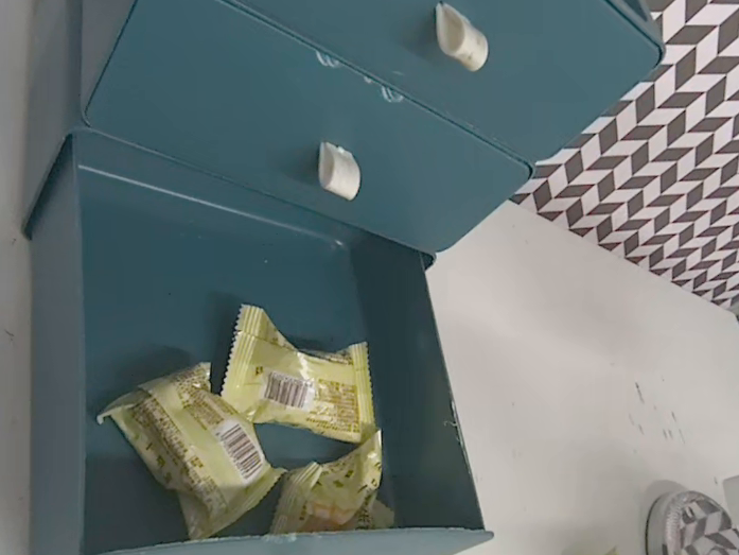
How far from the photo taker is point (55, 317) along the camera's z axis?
11.67 inches

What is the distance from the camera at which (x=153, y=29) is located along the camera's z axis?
255 millimetres

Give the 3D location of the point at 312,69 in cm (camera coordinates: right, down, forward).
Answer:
(-2.0, -7.3, 28.2)

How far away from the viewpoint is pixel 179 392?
1.079 feet

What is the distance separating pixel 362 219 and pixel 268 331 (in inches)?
2.97

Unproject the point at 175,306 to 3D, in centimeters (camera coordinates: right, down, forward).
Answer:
(-9.8, 1.6, 37.2)

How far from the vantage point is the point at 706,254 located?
82.0 centimetres

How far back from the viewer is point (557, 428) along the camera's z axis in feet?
1.80

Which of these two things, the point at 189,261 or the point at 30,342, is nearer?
the point at 30,342

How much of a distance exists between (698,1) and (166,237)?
43.0 cm

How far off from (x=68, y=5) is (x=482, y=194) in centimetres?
20.9

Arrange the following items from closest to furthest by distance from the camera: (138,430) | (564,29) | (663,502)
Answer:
(564,29) < (138,430) < (663,502)

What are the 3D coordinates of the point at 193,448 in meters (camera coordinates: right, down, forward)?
(-0.077, 0.073, 0.317)

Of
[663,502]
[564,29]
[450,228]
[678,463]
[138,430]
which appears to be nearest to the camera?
[564,29]

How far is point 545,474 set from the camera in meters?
0.51

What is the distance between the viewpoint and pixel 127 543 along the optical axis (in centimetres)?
30.0

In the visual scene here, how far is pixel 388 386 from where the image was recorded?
0.41 m

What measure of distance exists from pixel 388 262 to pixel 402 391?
0.07 meters

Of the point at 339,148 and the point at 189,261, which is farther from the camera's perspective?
the point at 189,261

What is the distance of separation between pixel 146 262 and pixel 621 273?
1.840 ft

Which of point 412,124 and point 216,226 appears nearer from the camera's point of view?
point 412,124

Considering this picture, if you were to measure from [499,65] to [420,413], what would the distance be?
18.3cm

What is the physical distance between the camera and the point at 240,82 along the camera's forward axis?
0.28 meters
